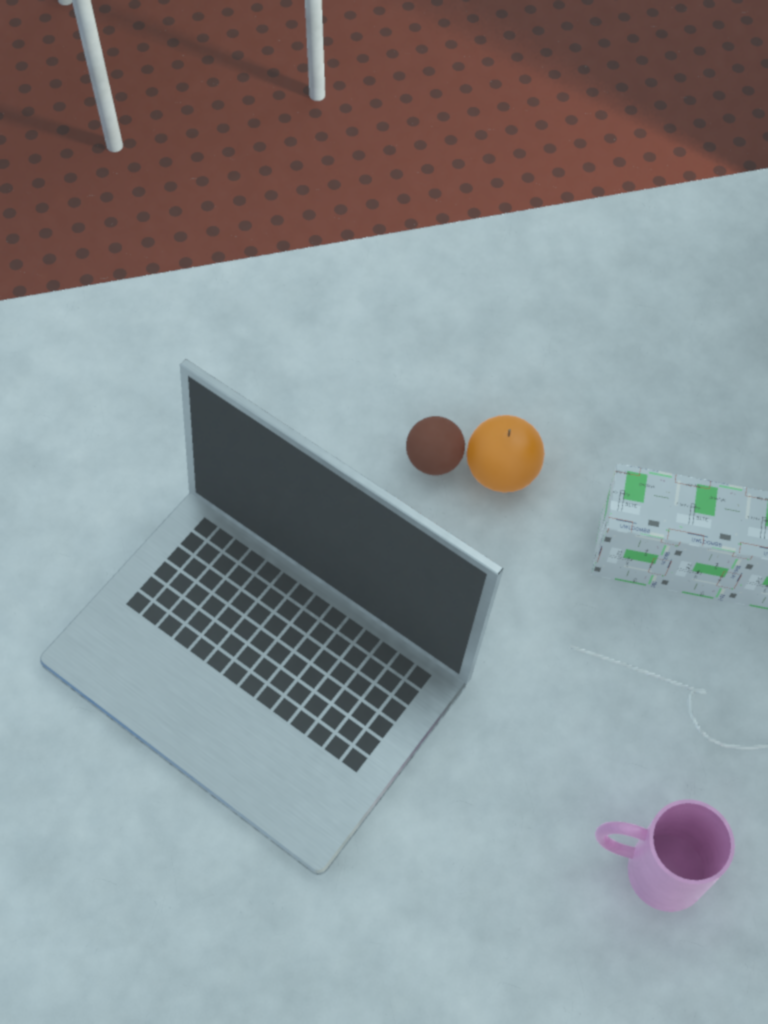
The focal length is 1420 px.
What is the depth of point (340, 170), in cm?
251.2
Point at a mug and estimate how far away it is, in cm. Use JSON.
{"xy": [680, 847], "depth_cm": 120.1}
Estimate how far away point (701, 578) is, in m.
1.28
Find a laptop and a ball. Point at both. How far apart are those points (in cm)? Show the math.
Laptop: at (281, 629), depth: about 127.9 cm
Ball: at (435, 445), depth: about 132.1 cm
Offset across the image: about 21.9 cm
Depth offset = 132.1 - 127.9 = 4.2 cm
Distance = sqrt(offset across the image^2 + depth offset^2) = sqrt(21.9^2 + 4.2^2) = 22.3 cm
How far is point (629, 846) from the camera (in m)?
1.18
